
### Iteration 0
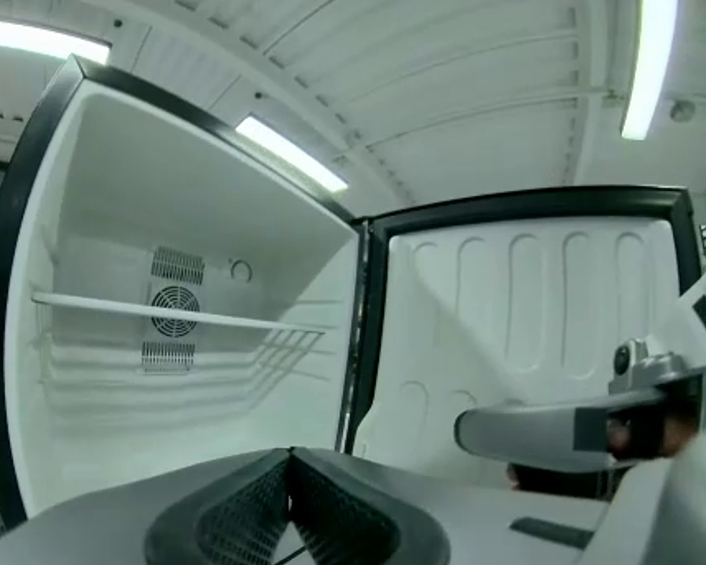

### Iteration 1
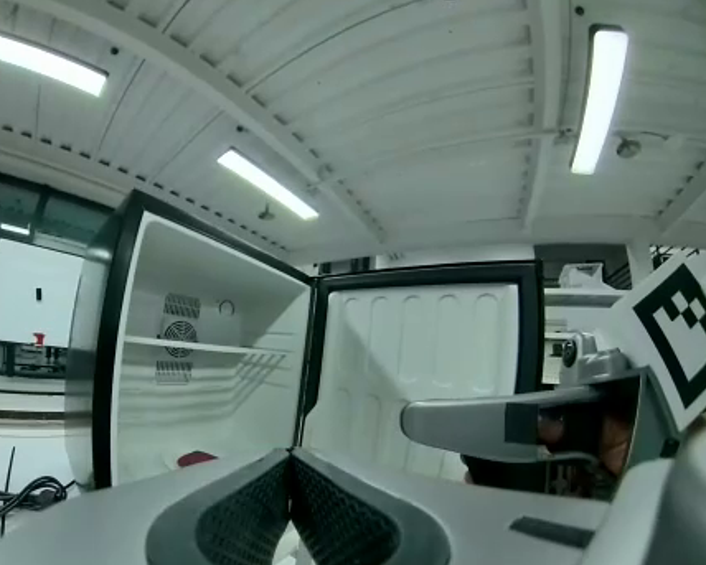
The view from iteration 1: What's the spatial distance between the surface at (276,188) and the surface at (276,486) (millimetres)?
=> Approximately 2466 mm.
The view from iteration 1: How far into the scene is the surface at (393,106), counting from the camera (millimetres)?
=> I'd estimate 1779 mm.
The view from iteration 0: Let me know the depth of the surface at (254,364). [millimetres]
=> The surface at (254,364) sits about 437 mm away.
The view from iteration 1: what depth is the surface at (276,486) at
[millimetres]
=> 77 mm, roughly.
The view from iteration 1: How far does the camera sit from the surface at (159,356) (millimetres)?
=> The depth is 387 mm.
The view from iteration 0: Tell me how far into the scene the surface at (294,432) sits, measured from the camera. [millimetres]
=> 365 mm, roughly.
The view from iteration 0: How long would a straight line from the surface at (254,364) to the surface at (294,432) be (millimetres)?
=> Estimated: 153 mm.
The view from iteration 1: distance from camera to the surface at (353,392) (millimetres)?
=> I'd estimate 446 mm.
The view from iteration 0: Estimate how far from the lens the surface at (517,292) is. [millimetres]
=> Maybe 268 mm.
